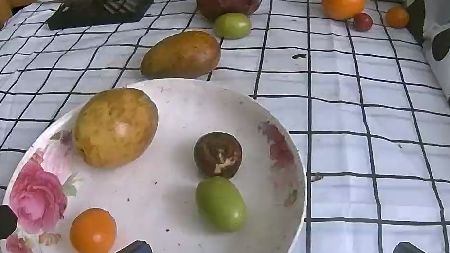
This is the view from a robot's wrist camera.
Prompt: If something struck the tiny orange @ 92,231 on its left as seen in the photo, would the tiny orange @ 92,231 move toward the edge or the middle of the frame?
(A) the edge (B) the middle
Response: B

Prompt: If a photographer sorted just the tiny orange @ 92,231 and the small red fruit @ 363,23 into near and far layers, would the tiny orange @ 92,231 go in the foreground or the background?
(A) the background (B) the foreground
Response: B

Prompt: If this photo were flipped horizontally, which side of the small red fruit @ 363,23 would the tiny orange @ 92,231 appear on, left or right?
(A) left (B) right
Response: B

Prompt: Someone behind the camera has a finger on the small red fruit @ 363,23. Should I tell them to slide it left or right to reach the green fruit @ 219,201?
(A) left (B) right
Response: A

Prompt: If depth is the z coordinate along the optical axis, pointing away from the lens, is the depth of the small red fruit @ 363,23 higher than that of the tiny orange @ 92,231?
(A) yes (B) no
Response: A

